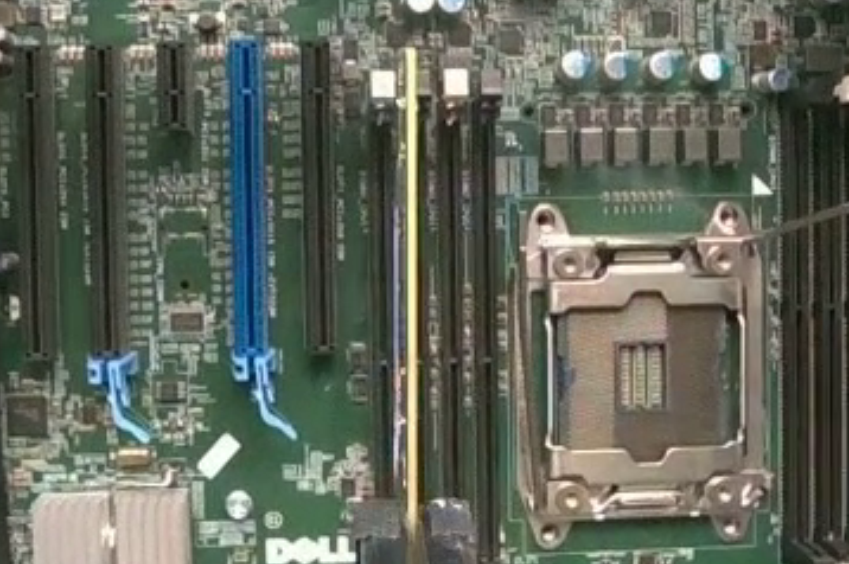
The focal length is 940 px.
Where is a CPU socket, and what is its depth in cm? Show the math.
Position in the image: (641, 330)
Opposite edges: (635, 237), (644, 517)
Apparent span = sqrt((644 - 635)^2 + (517 - 237)^2) = 280 px
Physical span ≈ 8.4 cm
Depth = focal length * physical span / apparent span = 940 * 8.4 / 280 = 28.2 cm
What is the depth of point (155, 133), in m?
0.274
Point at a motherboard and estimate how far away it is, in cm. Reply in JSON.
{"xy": [435, 290], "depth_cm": 27.6}
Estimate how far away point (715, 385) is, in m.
0.280
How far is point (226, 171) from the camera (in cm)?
27.5
